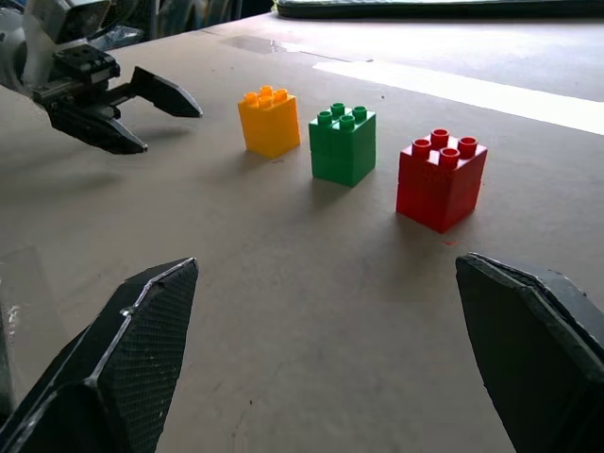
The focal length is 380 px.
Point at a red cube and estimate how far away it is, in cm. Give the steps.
Location: (440, 178)
Edges: (428, 227), (448, 133)
Size in pixels = sqrt((448 - 428)^2 + (227 - 133)^2) = 96 px
Real size ≈ 5.0 cm
Distance from the camera = focal length * real size / size in pixels = 380 * 5.0 / 96 = 19.8 cm
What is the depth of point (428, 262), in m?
0.178
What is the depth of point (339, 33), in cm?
60.6
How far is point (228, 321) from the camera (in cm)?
16.6
